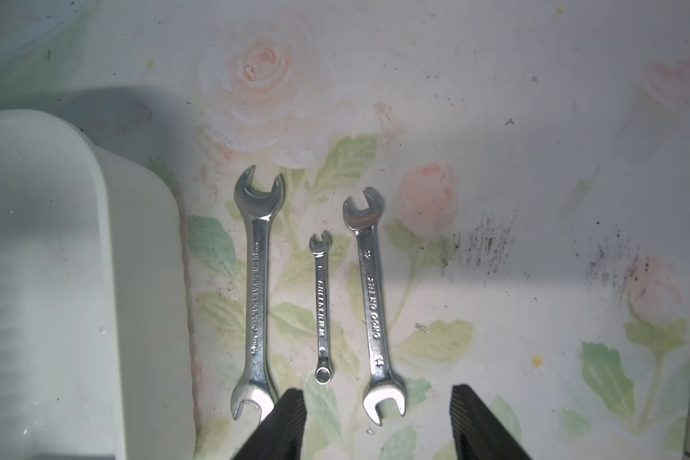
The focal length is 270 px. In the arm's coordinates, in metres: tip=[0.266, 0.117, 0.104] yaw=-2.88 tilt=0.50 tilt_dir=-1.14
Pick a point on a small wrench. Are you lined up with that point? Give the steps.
Small wrench: at (323, 374)
Spot straight below the gripper: (381, 324)
Error right in the image ≈ -0.041 m
Error up in the image ≈ -0.034 m
Image right, in the arm's axes = (cos(yaw), sin(yaw)) = (cos(-2.88), sin(-2.88)) = (-0.966, -0.259)
Image up, in the arm's axes = (-sin(yaw), cos(yaw)) = (0.259, -0.966)
Move = error right × image right + error up × image up = -0.041 × (-0.966, -0.259) + (-0.034) × (0.259, -0.966) = (0.031, 0.043) m
Target = tip + move = (0.266, 0.117) + (0.031, 0.043) = (0.297, 0.160) m
Distance to move = √(0.031² + 0.043²) = 0.053 m
Lined up (within 0.02 m)? 0.053 ≥ 0.02, so no
